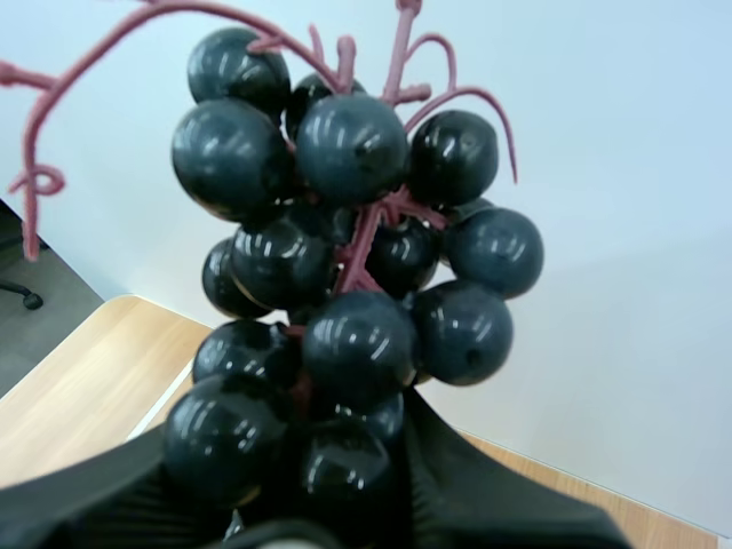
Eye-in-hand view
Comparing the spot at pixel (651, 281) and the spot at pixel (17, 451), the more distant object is the spot at pixel (17, 451).
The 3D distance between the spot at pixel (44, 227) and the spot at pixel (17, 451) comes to 32.0 cm.
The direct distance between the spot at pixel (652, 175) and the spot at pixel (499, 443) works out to 36.2 cm.
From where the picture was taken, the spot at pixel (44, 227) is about 66.4 cm away.
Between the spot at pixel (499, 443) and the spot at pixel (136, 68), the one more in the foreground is the spot at pixel (136, 68).
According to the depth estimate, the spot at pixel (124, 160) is 40.2 cm from the camera.
